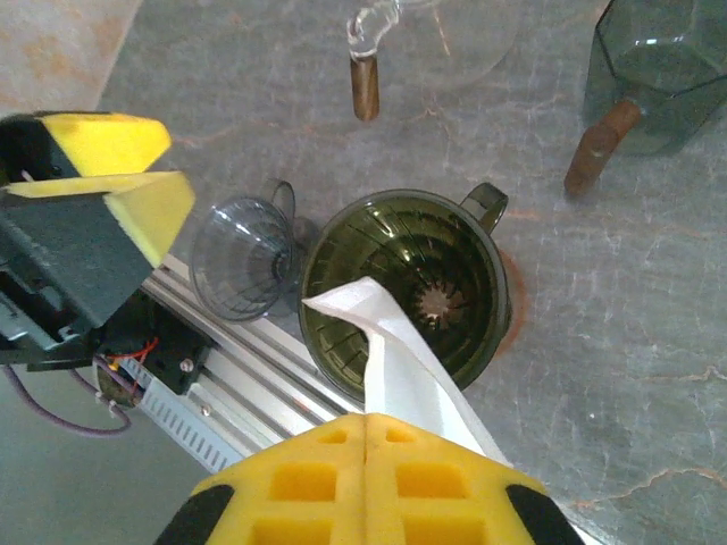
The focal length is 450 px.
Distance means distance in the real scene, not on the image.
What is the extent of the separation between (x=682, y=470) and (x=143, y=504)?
50.3 centimetres

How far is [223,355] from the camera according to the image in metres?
0.457

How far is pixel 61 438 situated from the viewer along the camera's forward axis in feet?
1.751

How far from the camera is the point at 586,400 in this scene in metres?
0.320

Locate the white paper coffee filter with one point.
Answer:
(398, 363)

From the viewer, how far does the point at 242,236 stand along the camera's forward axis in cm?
39.3

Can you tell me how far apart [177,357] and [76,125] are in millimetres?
285

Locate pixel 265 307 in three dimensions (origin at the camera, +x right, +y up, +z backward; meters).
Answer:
(-0.083, -0.031, -0.356)

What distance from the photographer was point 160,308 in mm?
486

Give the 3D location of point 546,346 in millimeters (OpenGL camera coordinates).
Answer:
(135, -59, -335)

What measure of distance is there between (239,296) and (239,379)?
109mm

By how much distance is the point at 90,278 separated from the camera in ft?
0.567

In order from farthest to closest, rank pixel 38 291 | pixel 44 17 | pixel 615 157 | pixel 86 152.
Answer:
pixel 44 17 > pixel 615 157 > pixel 86 152 > pixel 38 291

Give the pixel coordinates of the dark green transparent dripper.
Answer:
(454, 244)

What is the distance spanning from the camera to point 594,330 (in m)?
0.323

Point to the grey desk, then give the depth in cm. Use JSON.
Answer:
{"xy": [636, 375], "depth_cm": 31.0}

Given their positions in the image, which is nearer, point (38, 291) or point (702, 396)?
point (38, 291)

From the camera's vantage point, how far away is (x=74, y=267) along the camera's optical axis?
16.8 centimetres

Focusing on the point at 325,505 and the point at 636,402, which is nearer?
the point at 325,505

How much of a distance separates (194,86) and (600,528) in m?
0.576
